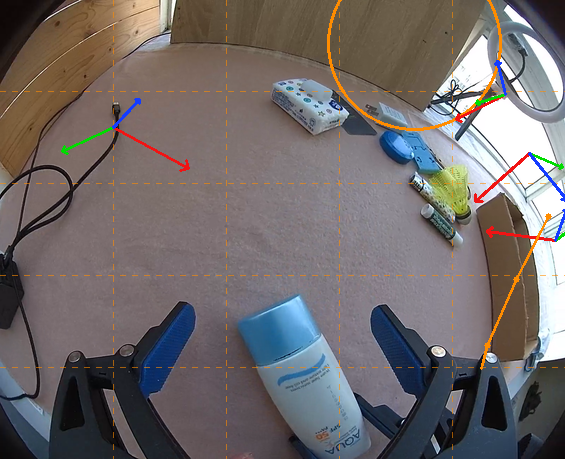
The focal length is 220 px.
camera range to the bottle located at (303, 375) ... 0.10 metres
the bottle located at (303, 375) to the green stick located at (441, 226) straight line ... 0.21 metres
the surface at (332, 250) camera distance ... 0.17 metres
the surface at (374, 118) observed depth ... 0.26 metres
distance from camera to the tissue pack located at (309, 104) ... 0.19 metres
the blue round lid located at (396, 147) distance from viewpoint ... 0.22 metres
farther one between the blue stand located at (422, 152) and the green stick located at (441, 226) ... The blue stand
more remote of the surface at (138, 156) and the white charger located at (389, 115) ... The white charger located at (389, 115)
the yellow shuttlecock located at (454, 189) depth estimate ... 0.21 metres
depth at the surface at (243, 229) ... 0.15 metres
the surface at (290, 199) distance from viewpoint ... 0.17 metres
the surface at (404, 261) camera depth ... 0.18 metres
